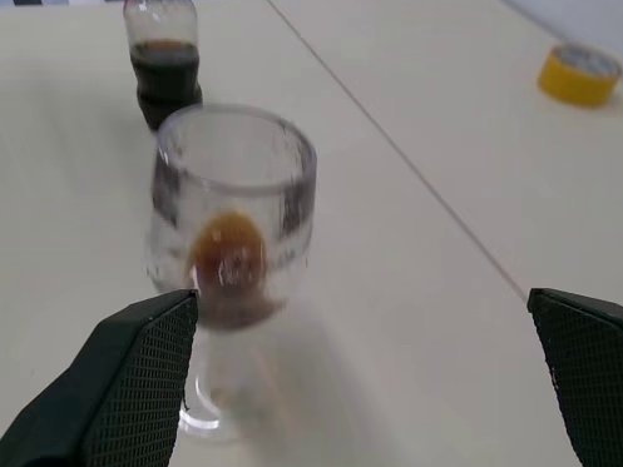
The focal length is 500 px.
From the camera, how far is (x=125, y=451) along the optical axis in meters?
0.065

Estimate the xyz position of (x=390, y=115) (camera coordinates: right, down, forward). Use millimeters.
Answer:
(81, -121, 516)

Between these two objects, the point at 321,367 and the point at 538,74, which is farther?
the point at 538,74

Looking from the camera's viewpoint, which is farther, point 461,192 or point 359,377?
point 461,192

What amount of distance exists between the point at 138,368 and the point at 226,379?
23.2cm

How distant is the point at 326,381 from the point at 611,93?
1.671 ft

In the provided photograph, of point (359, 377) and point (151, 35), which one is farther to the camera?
point (151, 35)

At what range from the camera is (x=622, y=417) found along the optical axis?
72mm

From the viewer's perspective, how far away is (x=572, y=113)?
1.853ft

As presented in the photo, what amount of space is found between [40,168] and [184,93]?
13.3 centimetres

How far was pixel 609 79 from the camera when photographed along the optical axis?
0.555 m

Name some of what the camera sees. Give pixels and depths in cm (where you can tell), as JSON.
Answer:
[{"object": "glass", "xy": [235, 220]}, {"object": "bottle", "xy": [161, 51], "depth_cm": 40.2}, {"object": "little brown drink", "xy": [230, 272]}]

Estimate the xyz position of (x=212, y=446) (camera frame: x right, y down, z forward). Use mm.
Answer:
(-53, 115, 263)

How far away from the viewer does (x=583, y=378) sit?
83mm

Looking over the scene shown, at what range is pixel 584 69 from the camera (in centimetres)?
56.5

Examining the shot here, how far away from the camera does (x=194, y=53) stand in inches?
16.19

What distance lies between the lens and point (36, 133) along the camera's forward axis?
0.438 m

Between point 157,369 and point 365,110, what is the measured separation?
47.2 centimetres
